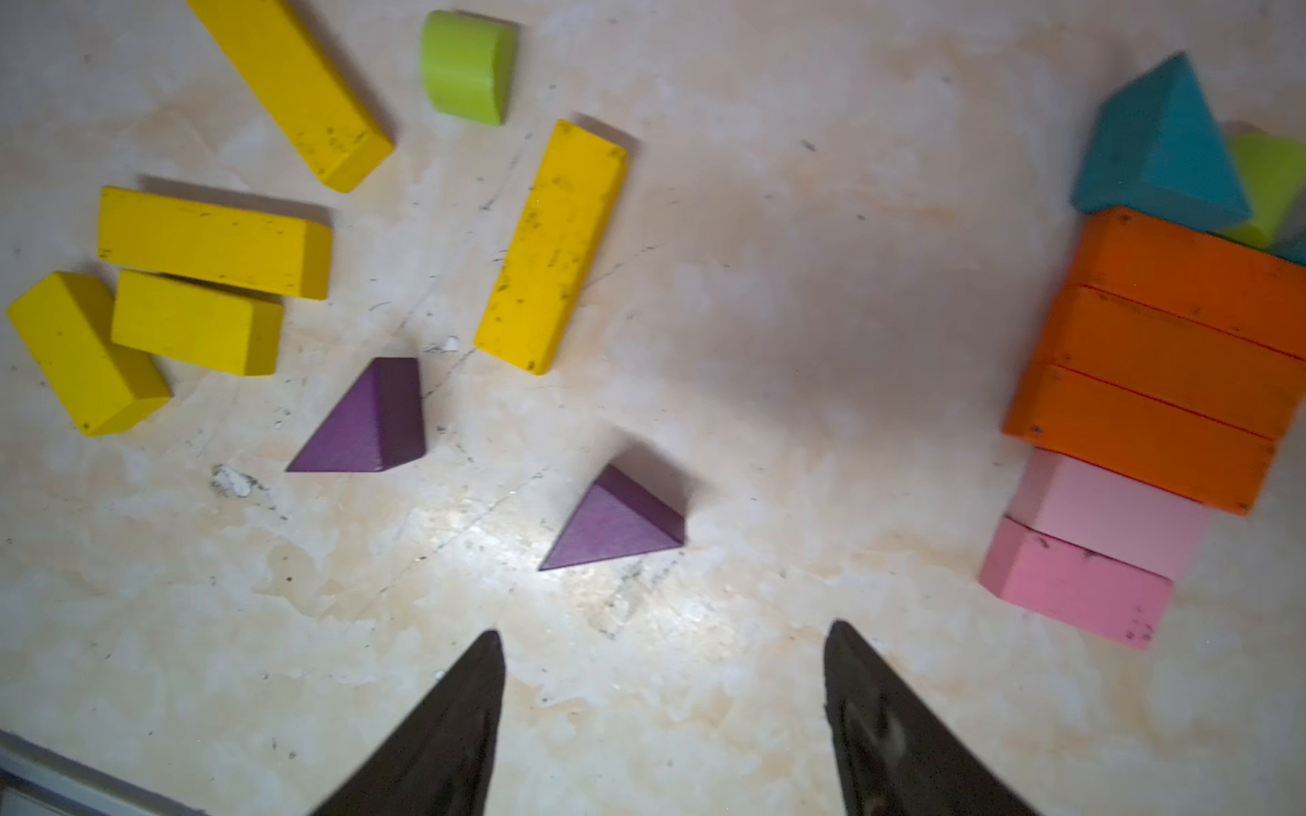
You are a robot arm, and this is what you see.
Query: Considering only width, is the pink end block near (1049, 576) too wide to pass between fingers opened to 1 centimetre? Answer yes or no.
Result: Yes.
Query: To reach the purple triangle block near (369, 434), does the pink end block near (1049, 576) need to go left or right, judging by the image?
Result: Left.
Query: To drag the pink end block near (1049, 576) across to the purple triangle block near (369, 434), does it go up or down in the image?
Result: Up.
